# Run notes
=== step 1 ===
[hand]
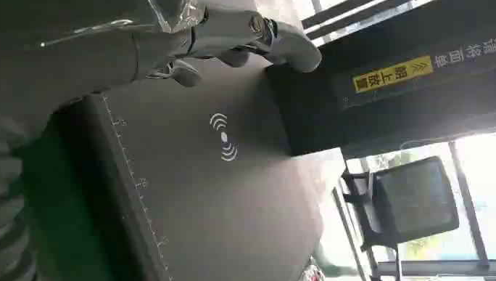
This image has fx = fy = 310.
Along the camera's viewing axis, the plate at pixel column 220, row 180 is 35 centimeters out.
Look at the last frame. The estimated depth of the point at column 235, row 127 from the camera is 41 centimeters.
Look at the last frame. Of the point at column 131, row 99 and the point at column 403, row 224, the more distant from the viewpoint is the point at column 403, row 224.
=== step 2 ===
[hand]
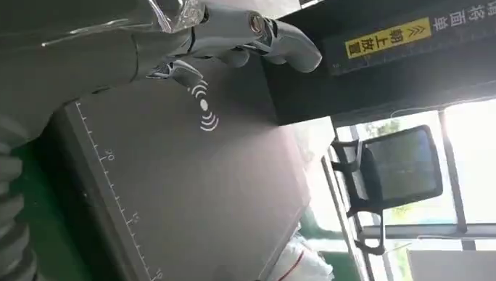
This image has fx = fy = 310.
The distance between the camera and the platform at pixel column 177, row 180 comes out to 30 centimeters.
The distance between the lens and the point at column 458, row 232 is 211 centimeters.
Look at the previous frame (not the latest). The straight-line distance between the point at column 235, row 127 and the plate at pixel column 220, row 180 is 8 centimeters.
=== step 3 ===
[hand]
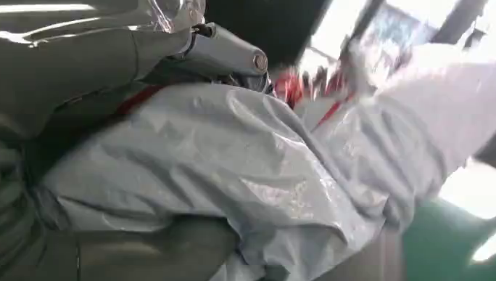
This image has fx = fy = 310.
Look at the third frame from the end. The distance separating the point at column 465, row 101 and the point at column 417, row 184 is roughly 88 centimeters.
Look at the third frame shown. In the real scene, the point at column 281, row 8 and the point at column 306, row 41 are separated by 4 centimeters, point to point.
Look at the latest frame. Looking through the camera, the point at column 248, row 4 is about 30 centimeters away.
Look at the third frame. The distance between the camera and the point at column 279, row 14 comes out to 29 centimeters.
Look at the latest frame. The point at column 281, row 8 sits 28 centimeters from the camera.
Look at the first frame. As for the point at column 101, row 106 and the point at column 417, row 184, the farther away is the point at column 417, row 184.
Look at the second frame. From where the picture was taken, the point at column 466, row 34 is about 35 centimeters away.
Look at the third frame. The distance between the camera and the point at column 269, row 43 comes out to 31 centimeters.
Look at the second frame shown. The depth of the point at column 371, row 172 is 118 centimeters.
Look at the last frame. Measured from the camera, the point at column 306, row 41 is 29 centimeters away.
